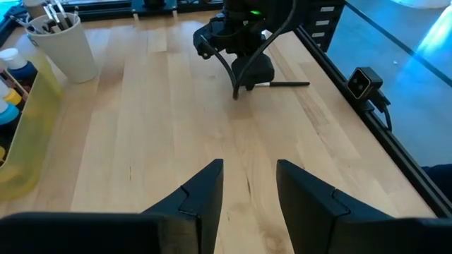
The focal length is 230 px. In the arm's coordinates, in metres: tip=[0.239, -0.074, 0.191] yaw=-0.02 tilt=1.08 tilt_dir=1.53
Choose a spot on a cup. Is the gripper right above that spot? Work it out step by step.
Cup: at (65, 45)
Going straight down, the gripper lands: below the picture
Offset right in the picture: about -0.289 m
Offset up in the picture: about 0.312 m
Picture right, in the arm's axes = (cos(yaw), sin(yaw)) = (cos(-0.02), sin(-0.02)) = (1.000, -0.020)
Picture up, in the arm's axes = (-sin(yaw), cos(yaw)) = (0.020, 1.000)
Move = offset right * picture right + offset up * picture up = -0.289 * (1.000, -0.020) + 0.312 * (0.020, 1.000) = (-0.283, 0.318) m
New position = tip + move = (0.239, -0.074) + (-0.283, 0.318) = (-0.044, 0.244) m
Distance to move = sqrt((-0.283)^2 + 0.318^2) = 0.426 m
Lined up (within 0.02 m)? 0.426 >= 0.02, so no
